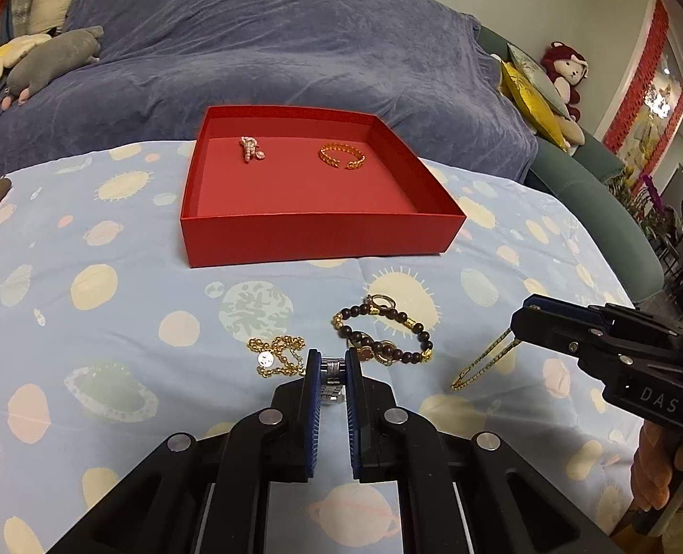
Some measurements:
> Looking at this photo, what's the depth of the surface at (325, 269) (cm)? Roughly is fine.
24 centimetres or so.
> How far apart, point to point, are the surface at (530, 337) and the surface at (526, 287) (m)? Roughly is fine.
Roughly 0.21 metres in a straight line.
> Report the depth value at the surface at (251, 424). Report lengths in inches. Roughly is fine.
Looks like 3 inches.
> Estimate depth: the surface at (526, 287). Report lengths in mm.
I'd estimate 303 millimetres.
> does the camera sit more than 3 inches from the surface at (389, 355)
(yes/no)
Yes.
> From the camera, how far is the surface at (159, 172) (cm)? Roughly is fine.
Estimated at 28 centimetres.
